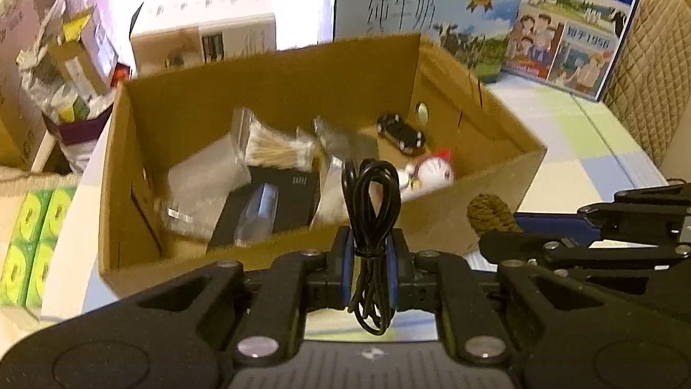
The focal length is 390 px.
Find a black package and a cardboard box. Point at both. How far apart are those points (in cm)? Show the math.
Black package: at (278, 201), depth ≈ 33.0 cm
Cardboard box: at (186, 30), depth ≈ 39.2 cm
Gap in the image plane ≈ 22.0 cm
Depth gap = 39.2 - 33.0 = 6.2 cm
Total distance = √(gap in the image plane² + depth gap²) = √(22.0² + 6.2²) = 22.9 cm
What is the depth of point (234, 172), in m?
0.33
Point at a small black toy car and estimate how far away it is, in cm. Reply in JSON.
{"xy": [393, 128], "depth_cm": 46.2}
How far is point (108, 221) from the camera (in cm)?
20.1
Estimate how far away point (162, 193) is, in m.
0.37
